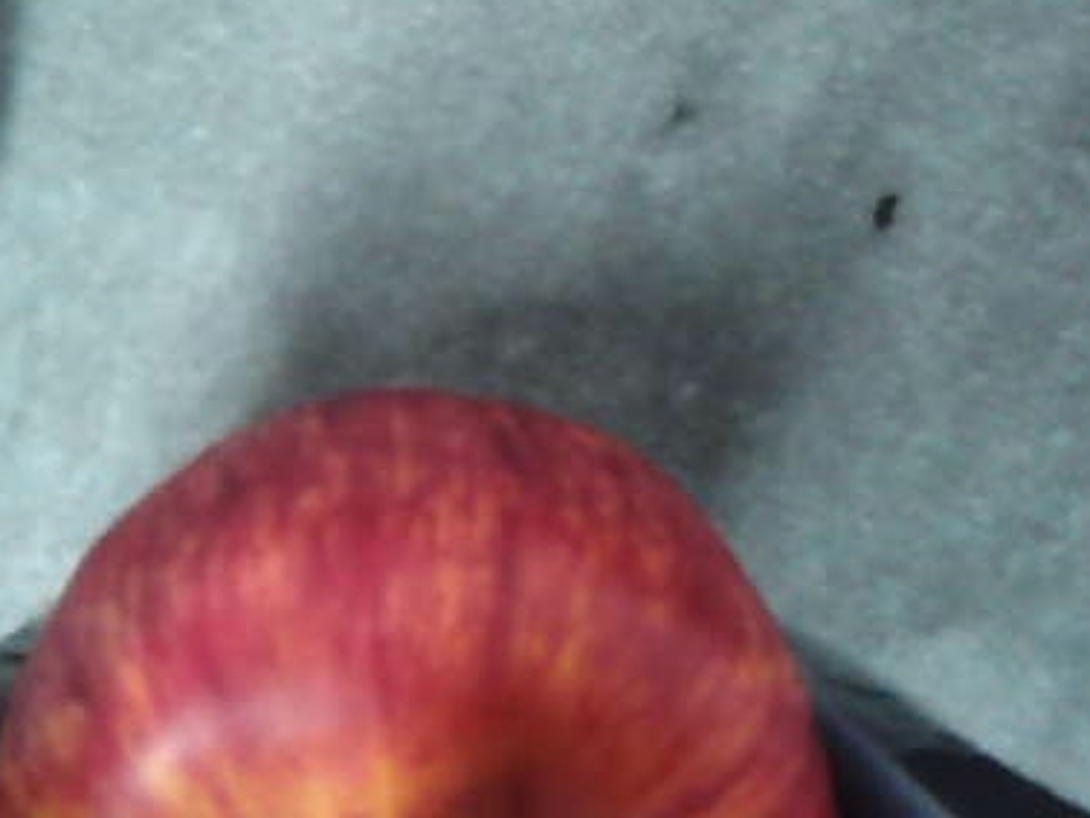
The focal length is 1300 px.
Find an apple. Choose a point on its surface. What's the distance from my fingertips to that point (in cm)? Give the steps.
Where the fingertips would meet: at (407, 648), depth ~ 13.4 cm
Apple: at (415, 691), depth ~ 8.5 cm
Ahead = object depth - fingertip depth = 8.5 - 13.4 = -4.9 cm
Right of the fingertips ~ 0.1 cm
Down from the fingertips ~ -0.7 cm
Straight-line distance = sqrt(ahead**2 + right**2 + down**2) = sqrt((-4.9)**2 + 0.1**2 + (-0.7)**2) = 5.0 cm
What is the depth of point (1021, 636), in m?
0.146
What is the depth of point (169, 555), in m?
0.092
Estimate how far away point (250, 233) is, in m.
0.148
